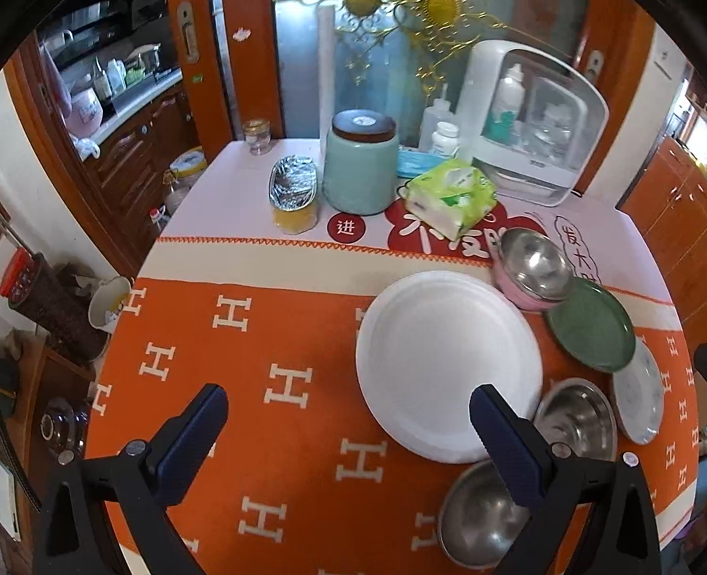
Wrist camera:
**Question:** Camera-to-small steel bowl at (477, 518) range? Answer in millimeters. Leave out the unit.
**Answer:** 192

**Question:** Estimate depth: the large white plate at (447, 367). Answer in millimeters. Leave out the unit.
**Answer:** 308

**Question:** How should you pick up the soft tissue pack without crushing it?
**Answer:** Grip its sides gently.

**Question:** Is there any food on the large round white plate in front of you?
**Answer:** No, it's empty.

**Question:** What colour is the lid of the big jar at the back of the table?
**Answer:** The lid is dark brown.

